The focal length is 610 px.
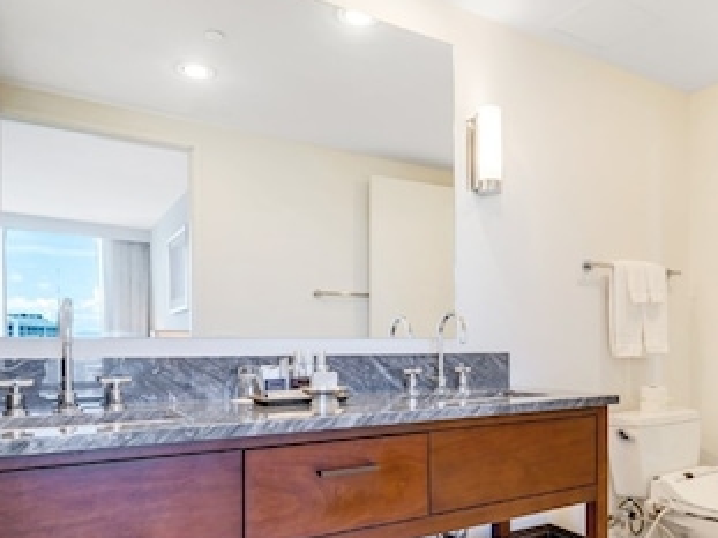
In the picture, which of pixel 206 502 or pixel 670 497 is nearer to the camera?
pixel 206 502

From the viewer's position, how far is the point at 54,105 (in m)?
1.81

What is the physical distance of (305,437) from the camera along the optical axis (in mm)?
1287

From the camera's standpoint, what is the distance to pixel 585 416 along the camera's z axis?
1665 mm

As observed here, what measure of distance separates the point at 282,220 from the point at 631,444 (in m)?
1.52

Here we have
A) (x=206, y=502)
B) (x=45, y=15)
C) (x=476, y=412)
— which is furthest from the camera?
(x=45, y=15)

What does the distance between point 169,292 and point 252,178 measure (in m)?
0.42

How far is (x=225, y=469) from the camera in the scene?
1.22 meters

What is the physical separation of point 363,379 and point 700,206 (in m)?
1.87

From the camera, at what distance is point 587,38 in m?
2.44

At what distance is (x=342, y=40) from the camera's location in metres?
2.15

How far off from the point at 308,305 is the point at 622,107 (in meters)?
1.69

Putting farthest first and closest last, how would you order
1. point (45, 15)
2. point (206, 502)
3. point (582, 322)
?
point (582, 322), point (45, 15), point (206, 502)

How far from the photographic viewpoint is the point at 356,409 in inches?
57.1

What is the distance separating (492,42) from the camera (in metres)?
2.39

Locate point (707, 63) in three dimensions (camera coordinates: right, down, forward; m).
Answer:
(1.51, -0.88, 2.56)

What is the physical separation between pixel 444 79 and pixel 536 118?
0.42 meters

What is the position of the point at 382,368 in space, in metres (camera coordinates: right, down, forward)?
(0.09, 0.34, 2.03)

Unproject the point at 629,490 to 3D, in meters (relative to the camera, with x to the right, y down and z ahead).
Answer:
(1.06, 0.87, 2.16)

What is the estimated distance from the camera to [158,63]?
193 centimetres

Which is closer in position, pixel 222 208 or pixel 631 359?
pixel 222 208

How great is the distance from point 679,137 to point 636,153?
1.13 feet
